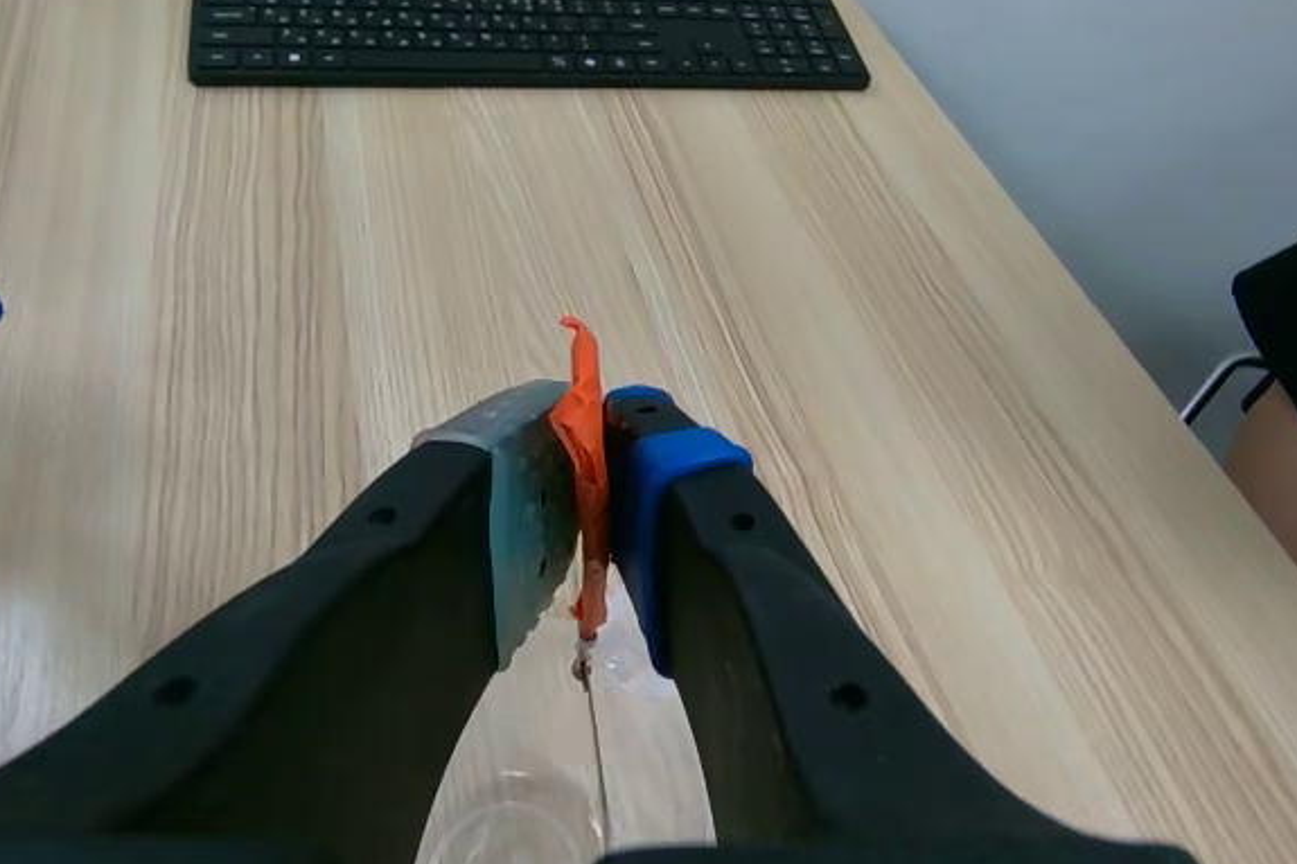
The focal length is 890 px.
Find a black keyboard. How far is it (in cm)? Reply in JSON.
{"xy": [278, 19], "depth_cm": 50.9}
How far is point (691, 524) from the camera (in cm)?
9.1
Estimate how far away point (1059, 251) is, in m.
0.755
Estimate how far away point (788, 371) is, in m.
0.427
